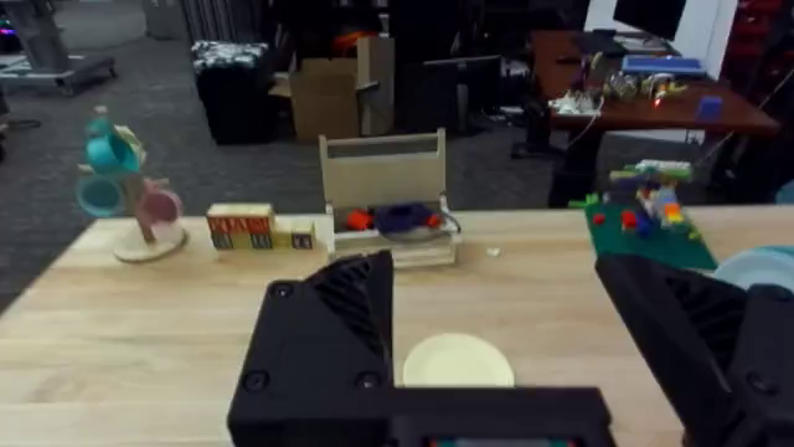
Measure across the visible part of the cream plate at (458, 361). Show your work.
Physical size ~ 11.2 cm
Edge pixels: (405, 360), (508, 360)
Size in the image = 508 - 405 = 103 px
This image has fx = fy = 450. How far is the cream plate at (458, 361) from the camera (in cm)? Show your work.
Distance from the camera = focal length * physical size / size in the image = 450 * 11.2 / 103 = 48.9 cm
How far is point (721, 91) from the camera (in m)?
1.620
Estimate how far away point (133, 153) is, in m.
0.626
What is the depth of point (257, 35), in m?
3.687
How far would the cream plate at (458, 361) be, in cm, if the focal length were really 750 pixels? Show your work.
Distance from the camera = focal length * physical size / size in the image = 750 * 11.2 / 103 = 81.6 cm
